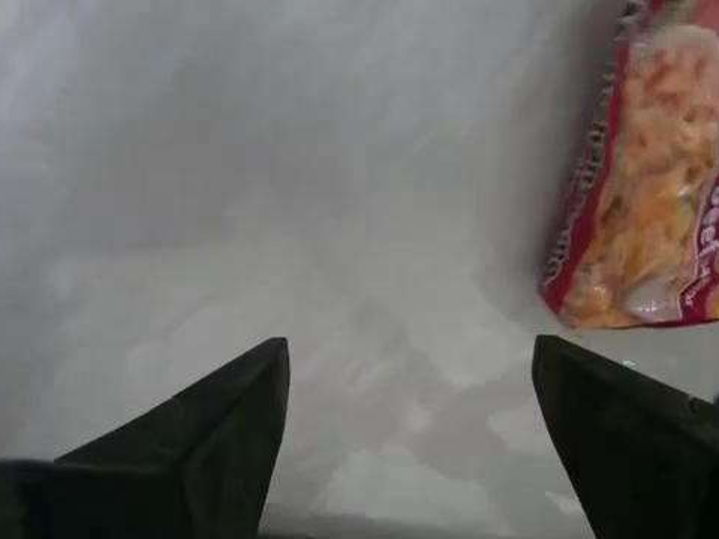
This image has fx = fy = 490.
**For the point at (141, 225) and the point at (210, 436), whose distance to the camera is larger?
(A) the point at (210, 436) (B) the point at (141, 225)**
B

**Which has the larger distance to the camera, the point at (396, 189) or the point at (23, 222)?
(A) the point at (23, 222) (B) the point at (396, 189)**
B

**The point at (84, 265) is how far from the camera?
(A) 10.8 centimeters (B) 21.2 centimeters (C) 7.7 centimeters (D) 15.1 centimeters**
A

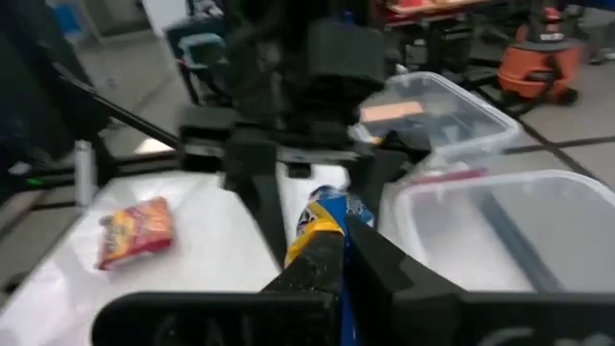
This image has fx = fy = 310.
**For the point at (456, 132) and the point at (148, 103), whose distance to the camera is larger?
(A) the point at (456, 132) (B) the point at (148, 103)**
B

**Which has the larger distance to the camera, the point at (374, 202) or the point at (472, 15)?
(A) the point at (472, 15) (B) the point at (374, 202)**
A

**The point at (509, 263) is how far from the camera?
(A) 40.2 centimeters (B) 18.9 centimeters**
A

